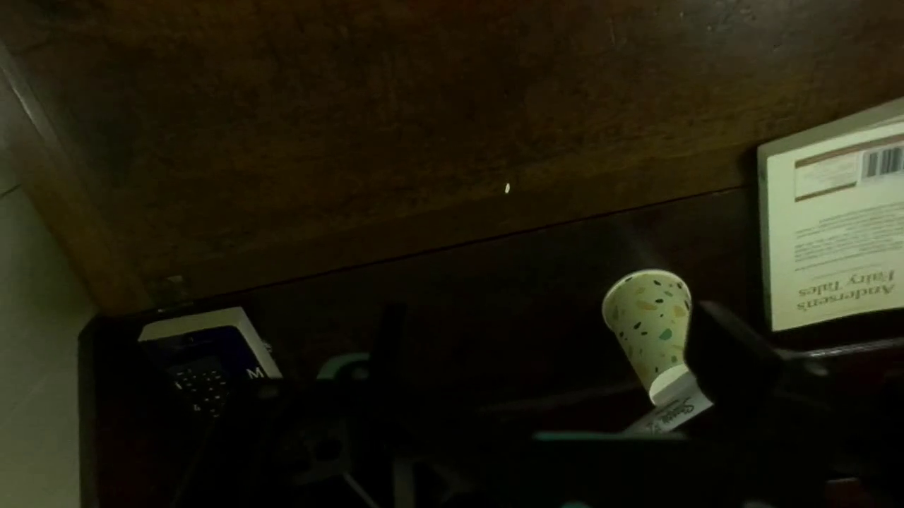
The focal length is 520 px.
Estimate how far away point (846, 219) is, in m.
0.436
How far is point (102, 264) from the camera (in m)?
0.510
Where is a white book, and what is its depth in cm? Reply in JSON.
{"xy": [833, 166], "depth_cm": 41.0}
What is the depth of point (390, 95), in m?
0.419
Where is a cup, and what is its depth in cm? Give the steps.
Pixel: (647, 298)
Opposite edges: (628, 274), (692, 382)
Size in pixels = √((692 - 628)² + (382 - 274)²) = 126 px
Physical size ≈ 11.5 cm
Distance from the camera = focal length · physical size / size in pixels = 520 · 11.5 / 126 = 47.5 cm
